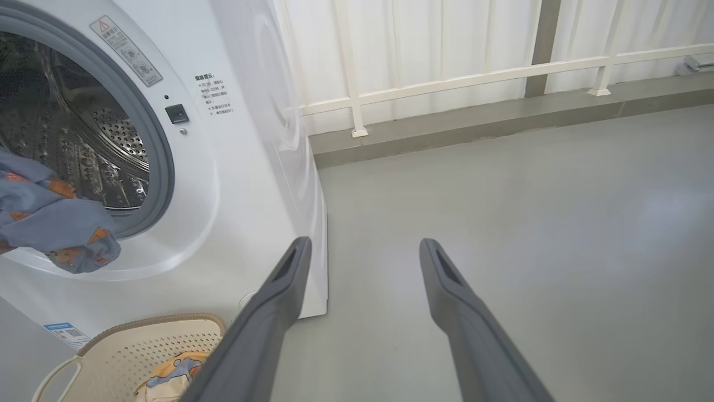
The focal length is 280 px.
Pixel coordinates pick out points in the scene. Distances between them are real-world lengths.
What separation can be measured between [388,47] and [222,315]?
106.5cm

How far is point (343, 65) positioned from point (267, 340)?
1157mm

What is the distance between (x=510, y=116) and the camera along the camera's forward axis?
1.155 m

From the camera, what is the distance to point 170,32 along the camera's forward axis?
277 mm

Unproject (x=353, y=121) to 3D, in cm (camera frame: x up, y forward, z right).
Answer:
(32.7, 117.7, -0.3)

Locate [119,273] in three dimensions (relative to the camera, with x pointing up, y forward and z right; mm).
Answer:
(-129, 465, -404)

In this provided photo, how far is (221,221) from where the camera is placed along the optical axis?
1.352ft

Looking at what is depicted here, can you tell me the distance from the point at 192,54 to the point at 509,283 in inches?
26.12

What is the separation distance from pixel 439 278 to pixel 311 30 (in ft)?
3.751

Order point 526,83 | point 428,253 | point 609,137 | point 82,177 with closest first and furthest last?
point 428,253, point 82,177, point 609,137, point 526,83

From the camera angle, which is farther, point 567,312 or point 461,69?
point 461,69

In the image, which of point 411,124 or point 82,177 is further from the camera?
point 411,124

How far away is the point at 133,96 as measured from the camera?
1.051 ft

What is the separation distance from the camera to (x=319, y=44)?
1039mm

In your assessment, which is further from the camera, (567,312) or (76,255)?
(567,312)

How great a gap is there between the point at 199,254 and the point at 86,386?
302mm

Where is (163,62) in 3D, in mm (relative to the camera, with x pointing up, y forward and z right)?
(152, 303, -213)

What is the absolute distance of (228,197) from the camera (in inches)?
15.34

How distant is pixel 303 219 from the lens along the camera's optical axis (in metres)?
0.494

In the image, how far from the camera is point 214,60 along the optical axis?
11.62 inches

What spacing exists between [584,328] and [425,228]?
15.39 inches

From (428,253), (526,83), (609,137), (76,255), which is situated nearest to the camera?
(428,253)

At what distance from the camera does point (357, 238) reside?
0.774 m
